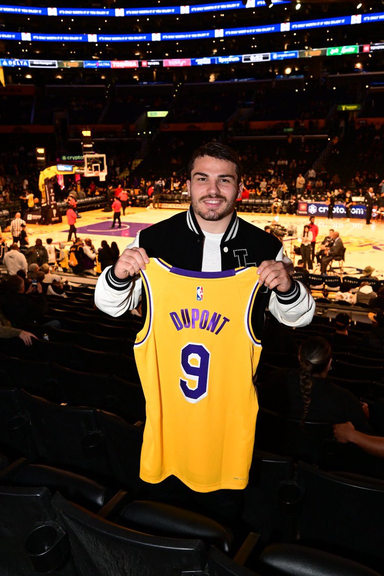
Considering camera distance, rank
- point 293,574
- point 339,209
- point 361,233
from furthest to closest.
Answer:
point 339,209
point 361,233
point 293,574

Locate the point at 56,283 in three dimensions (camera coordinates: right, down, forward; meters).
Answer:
(-3.13, -0.11, 11.26)

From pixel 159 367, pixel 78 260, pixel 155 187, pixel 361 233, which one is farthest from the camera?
pixel 155 187

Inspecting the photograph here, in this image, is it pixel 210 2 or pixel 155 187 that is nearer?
pixel 155 187

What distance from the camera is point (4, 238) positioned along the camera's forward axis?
20.6 metres

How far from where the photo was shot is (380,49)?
115 ft

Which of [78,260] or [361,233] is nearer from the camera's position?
[78,260]

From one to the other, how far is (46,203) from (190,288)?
83.2ft

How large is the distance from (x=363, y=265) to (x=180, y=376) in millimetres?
14088

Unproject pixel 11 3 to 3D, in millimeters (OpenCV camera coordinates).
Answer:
(-14531, -22838, 39676)

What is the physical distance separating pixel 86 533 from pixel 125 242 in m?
17.6

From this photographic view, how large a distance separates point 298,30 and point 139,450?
3907cm

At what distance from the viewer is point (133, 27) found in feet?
139

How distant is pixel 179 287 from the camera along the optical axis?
2433mm

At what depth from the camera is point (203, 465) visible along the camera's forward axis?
2.46 m

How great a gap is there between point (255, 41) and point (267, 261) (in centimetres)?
4412

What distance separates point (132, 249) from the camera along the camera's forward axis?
8.23ft

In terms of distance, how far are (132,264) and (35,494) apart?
1.12 metres

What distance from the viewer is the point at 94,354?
522cm

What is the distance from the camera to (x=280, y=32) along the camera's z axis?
37.8 m

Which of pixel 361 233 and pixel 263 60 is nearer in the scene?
pixel 361 233

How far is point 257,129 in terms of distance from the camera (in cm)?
3996

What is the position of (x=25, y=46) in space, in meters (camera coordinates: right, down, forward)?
(-14.55, -21.06, 43.08)
